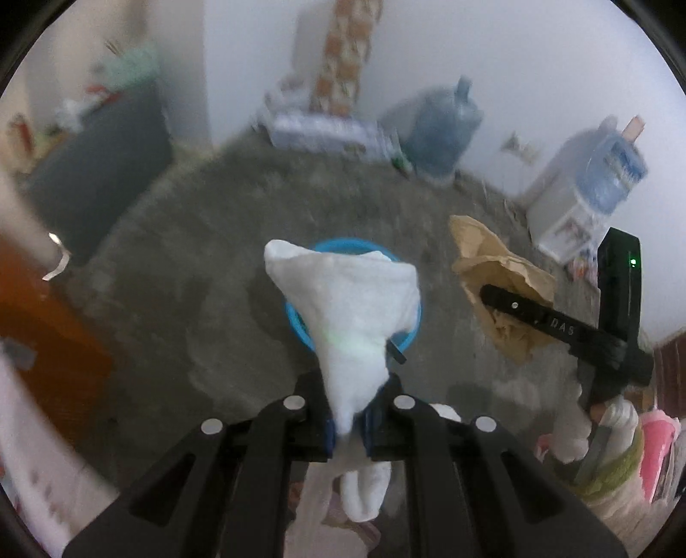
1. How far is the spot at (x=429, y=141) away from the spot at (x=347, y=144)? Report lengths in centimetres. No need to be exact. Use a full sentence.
Between the spot at (x=429, y=141) and the spot at (x=347, y=144), the distance is 33 cm.
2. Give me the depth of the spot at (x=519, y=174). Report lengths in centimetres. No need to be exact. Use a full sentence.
From the look of it, the spot at (x=519, y=174) is 102 cm from the camera.
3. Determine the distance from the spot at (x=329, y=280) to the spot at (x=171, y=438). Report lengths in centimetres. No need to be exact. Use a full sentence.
The actual distance between the spot at (x=329, y=280) and the spot at (x=171, y=438) is close to 66 cm.
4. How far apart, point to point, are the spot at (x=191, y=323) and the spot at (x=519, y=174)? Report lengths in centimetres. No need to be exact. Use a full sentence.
A string stretched from the spot at (x=191, y=323) to the spot at (x=519, y=174) would measure 150 cm.
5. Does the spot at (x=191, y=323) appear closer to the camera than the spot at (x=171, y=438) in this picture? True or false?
False
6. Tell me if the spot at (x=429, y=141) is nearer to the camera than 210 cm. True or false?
True
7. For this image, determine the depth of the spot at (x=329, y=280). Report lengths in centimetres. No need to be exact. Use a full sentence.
The spot at (x=329, y=280) is at a depth of 9 cm.
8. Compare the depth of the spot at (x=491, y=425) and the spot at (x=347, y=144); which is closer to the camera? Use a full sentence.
Looking at the spot at (x=491, y=425) and the spot at (x=347, y=144), the camera sits closer to the spot at (x=491, y=425).
